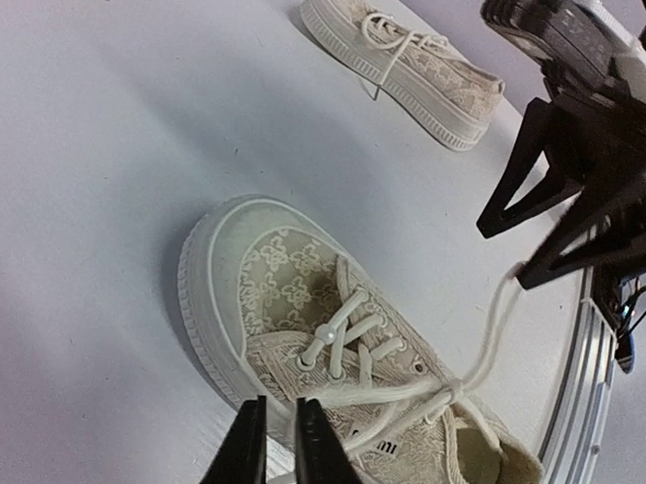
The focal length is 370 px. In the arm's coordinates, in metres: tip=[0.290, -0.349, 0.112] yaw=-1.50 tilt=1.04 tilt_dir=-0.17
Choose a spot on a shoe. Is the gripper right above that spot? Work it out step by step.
Shoe: pixel (452, 96)
Spot straight below the gripper: (211, 416)
Offset right in the picture ≈ 0.199 m
Offset up in the picture ≈ 0.281 m
Picture right, in the arm's axes = (cos(yaw), sin(yaw)) = (cos(-1.50), sin(-1.50)) = (0.071, -0.997)
Picture up, in the arm's axes = (-sin(yaw), cos(yaw)) = (0.997, 0.071)
Move = offset right × picture right + offset up × picture up = 0.199 × (0.071, -0.997) + 0.281 × (0.997, 0.071) = (0.294, -0.178) m
New position = tip + move = (0.290, -0.349) + (0.294, -0.178) = (0.584, -0.527) m
Distance to move = √(0.294² + (-0.178)²) = 0.344 m
Lined up (within 0.02 m)? 0.344 ≥ 0.02, so no
